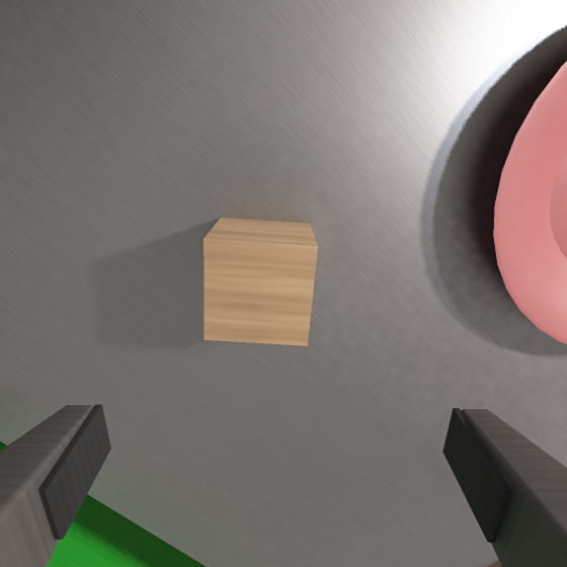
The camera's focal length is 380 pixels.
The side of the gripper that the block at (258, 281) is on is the left.
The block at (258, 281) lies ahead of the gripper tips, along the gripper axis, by 8.7 centimetres.
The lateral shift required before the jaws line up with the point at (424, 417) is 10.4 centimetres to the right.
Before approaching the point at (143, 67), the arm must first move 7.0 centimetres to the left and 10.4 centimetres up.
